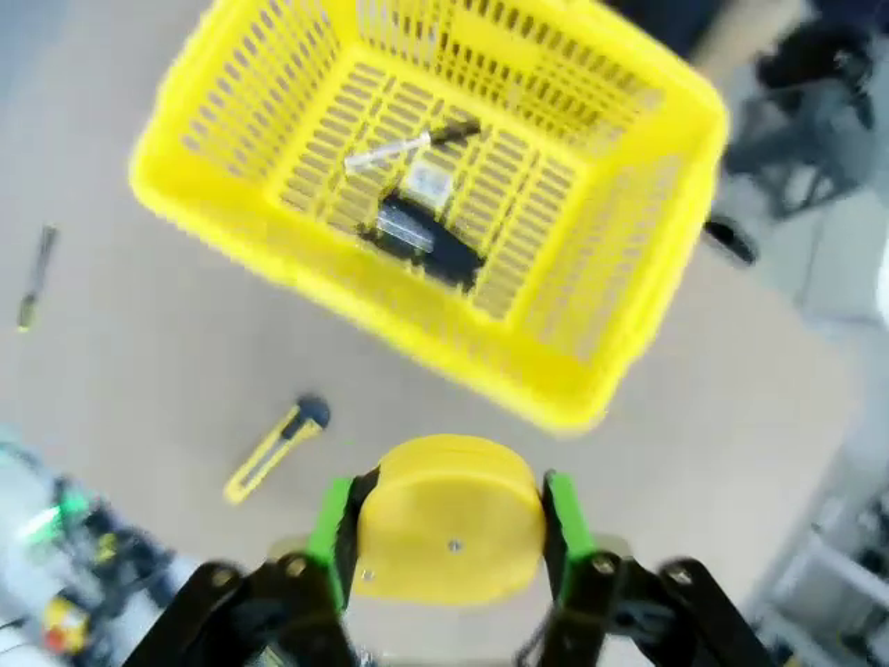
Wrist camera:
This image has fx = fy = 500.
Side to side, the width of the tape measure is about 5 centimeters.
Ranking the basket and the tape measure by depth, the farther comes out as the basket.
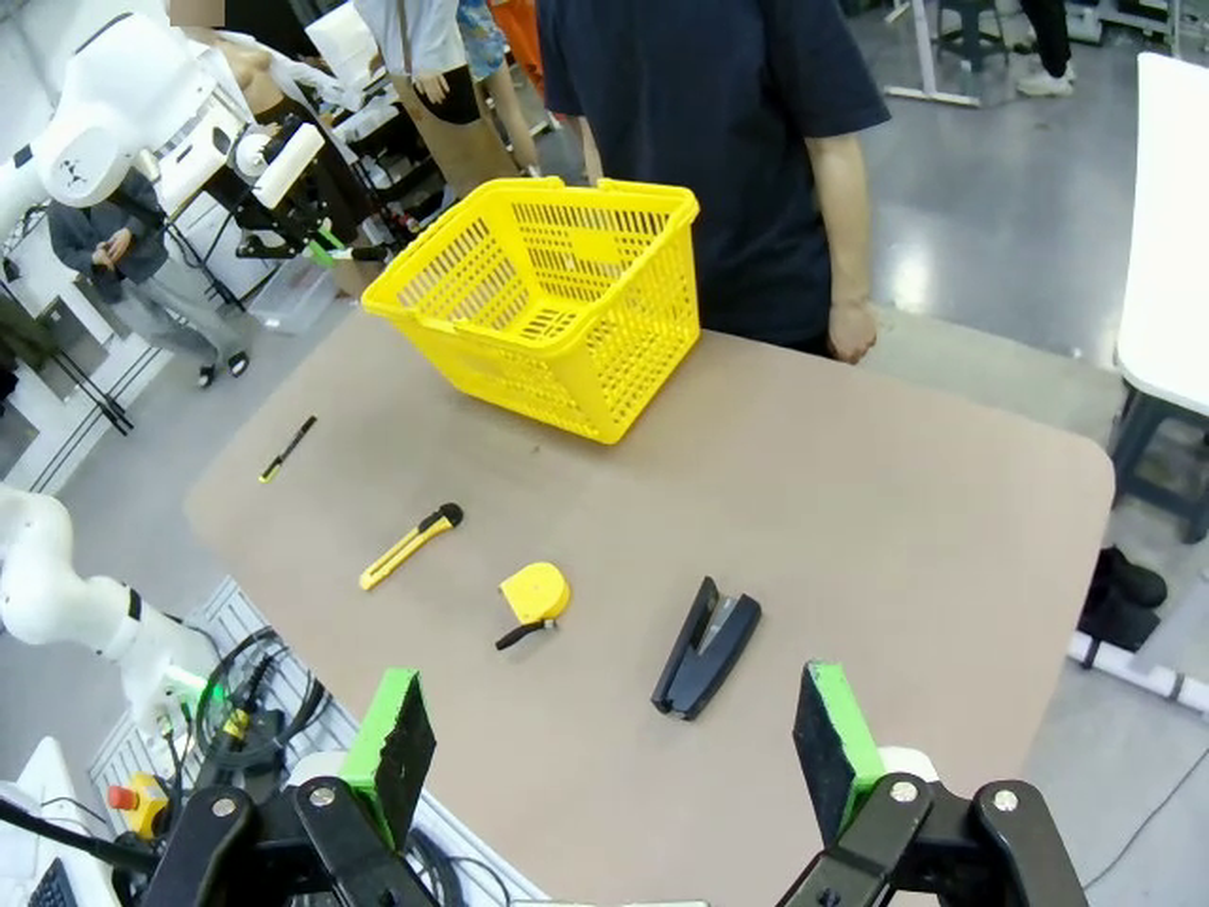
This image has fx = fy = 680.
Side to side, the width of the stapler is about 5 centimeters.
